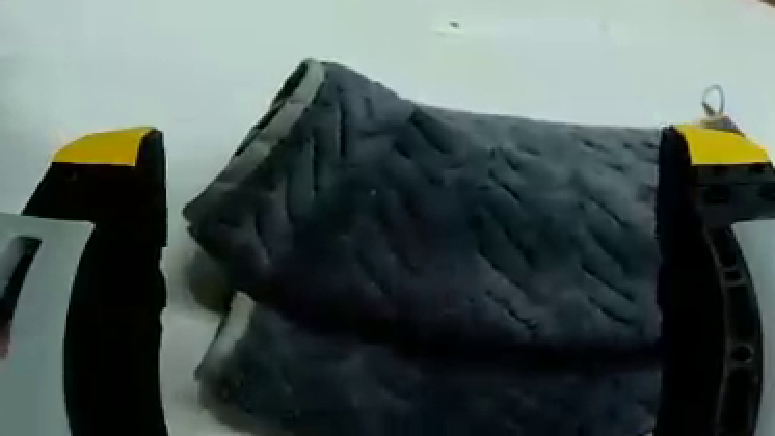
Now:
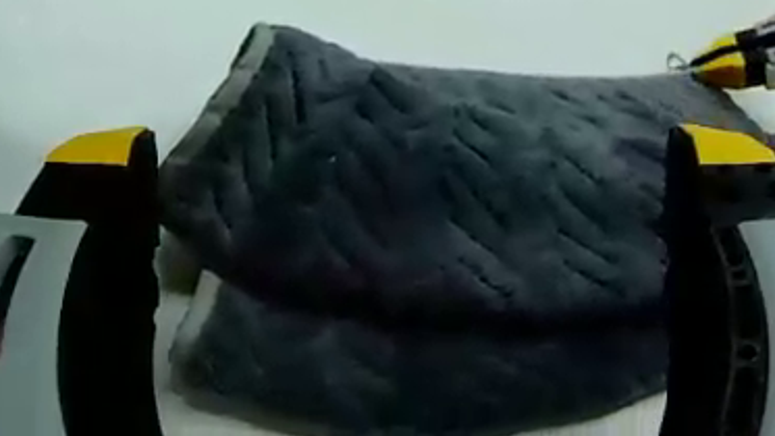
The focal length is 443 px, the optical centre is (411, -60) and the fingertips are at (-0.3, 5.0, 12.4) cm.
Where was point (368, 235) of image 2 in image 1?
[401, 265]
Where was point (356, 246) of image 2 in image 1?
[389, 275]
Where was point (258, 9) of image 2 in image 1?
[300, 42]
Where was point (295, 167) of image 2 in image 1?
[335, 198]
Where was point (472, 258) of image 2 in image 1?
[501, 292]
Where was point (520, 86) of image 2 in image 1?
[548, 132]
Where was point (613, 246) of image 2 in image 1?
[634, 285]
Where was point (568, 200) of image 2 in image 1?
[595, 241]
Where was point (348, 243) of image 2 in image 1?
[381, 272]
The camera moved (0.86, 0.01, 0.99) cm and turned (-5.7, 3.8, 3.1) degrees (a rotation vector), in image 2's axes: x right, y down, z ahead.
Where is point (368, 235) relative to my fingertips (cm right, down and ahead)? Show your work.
Match in image 1: (401, 265)
Lens distortion: too large to triangulate
Depth: about 14.0 cm
Right of the camera: about -1.6 cm
Down from the camera: about 11.2 cm
Offset = (right, down, depth) - fingertips = (-1.6, 11.2, 14.0) - (-0.3, 5.0, 12.4) = (-1.3, 6.2, 1.6) cm
Is that point where the fingertips would close? no
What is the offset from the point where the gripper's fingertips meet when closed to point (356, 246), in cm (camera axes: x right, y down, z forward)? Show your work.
Match in image 1: (389, 275)
Lens distortion: too large to triangulate
Depth: about 13.5 cm
Right of the camera: about -2.0 cm
Down from the camera: about 11.3 cm
Offset = (right, down, depth) - fingertips = (-2.0, 11.3, 13.5) - (-0.3, 5.0, 12.4) = (-1.7, 6.3, 1.1) cm
Is that point where the fingertips would close? no
